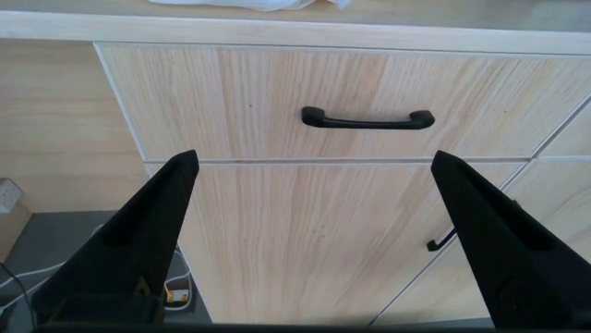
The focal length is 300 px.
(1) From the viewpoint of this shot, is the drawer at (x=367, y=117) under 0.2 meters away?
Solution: no
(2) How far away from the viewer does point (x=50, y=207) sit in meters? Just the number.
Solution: 1.094
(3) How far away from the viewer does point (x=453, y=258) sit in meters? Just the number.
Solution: 0.555
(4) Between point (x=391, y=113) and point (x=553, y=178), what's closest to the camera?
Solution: point (x=391, y=113)
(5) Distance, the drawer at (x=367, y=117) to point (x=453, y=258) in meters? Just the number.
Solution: 0.398
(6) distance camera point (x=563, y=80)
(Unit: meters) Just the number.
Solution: 0.294
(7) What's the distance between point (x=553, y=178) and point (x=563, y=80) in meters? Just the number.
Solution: 0.188
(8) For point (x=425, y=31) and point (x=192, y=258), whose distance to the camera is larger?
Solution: point (x=192, y=258)
